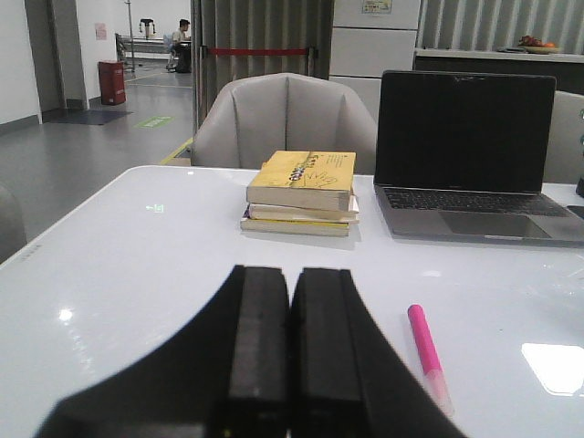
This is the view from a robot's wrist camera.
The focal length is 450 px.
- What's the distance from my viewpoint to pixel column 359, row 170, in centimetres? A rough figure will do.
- about 110 centimetres
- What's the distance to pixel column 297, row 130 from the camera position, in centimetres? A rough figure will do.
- about 118 centimetres
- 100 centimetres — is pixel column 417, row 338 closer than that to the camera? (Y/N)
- Y
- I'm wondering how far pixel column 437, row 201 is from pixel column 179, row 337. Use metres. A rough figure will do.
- about 0.72 metres
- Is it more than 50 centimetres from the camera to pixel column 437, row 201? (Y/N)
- Y
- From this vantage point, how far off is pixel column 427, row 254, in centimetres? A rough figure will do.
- about 59 centimetres
